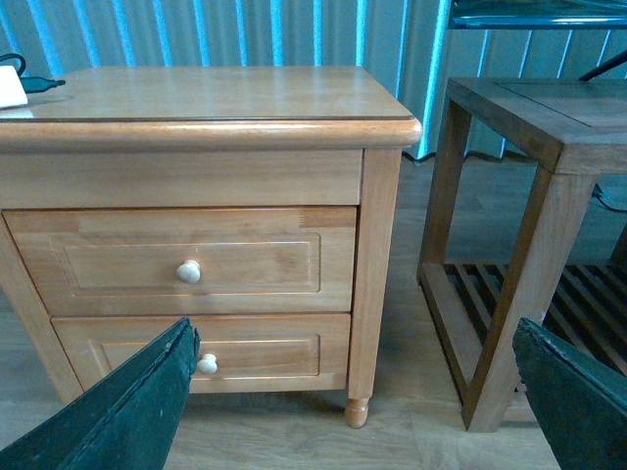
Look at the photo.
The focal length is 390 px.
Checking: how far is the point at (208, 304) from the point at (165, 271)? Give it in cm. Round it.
I'd say 6 centimeters.
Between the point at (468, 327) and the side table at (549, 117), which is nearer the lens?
I'd say the side table at (549, 117).
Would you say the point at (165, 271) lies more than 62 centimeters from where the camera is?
Nope
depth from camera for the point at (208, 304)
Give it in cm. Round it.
Maybe 47 centimeters.
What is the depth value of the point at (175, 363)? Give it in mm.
Estimated at 83 millimeters.
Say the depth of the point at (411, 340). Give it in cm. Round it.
Looks like 77 centimeters.
